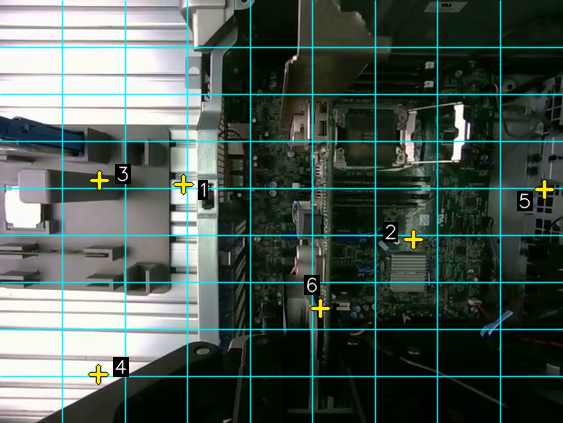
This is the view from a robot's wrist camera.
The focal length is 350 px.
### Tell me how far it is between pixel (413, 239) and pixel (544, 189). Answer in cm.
16.2cm

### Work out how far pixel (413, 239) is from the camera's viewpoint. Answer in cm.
41.0cm

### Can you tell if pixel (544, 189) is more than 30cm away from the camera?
yes

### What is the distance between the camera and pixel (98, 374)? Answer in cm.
45.4cm

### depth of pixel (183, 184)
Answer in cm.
43.0cm

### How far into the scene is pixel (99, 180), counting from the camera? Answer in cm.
38.0cm

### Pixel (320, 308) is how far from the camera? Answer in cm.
12.7cm

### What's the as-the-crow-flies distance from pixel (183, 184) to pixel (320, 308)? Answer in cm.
34.0cm

